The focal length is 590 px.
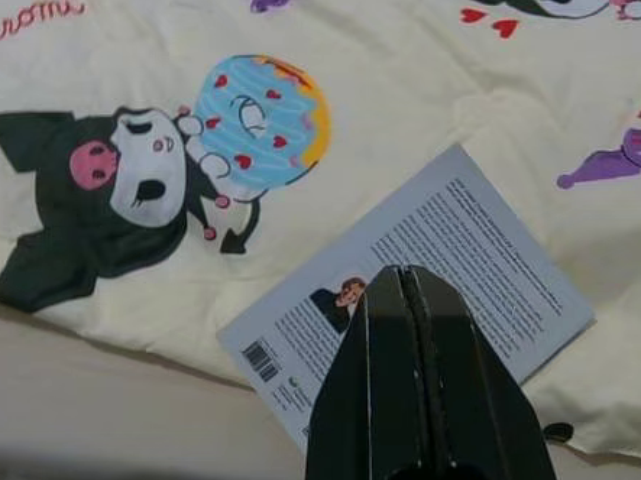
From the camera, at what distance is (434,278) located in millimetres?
100

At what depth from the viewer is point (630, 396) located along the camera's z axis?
0.349m

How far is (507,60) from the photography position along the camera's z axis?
477 mm

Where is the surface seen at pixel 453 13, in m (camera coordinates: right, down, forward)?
(0.118, -0.200, 0.516)

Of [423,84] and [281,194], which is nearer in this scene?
[281,194]

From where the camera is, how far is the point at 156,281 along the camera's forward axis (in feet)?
1.413

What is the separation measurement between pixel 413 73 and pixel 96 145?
0.849ft

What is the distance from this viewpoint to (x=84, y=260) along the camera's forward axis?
1.452 feet

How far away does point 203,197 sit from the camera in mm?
441

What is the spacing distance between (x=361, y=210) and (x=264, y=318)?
108mm

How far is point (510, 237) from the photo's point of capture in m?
0.373

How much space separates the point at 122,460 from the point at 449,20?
0.427 m

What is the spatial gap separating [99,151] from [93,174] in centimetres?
2.0

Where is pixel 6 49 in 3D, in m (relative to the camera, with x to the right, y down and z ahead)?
(-0.278, -0.169, 0.540)

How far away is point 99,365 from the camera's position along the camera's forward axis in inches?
16.78

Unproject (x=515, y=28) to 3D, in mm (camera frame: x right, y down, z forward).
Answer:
(167, -181, 494)

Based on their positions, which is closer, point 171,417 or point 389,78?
point 171,417

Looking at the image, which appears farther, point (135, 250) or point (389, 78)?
point (389, 78)

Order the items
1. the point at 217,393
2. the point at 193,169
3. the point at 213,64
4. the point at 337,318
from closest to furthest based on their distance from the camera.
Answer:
the point at 337,318, the point at 217,393, the point at 193,169, the point at 213,64

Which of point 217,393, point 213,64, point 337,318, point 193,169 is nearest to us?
point 337,318

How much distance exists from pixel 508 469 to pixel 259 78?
18.34 inches

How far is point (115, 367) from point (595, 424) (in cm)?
31.4

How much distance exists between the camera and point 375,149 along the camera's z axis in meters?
0.451
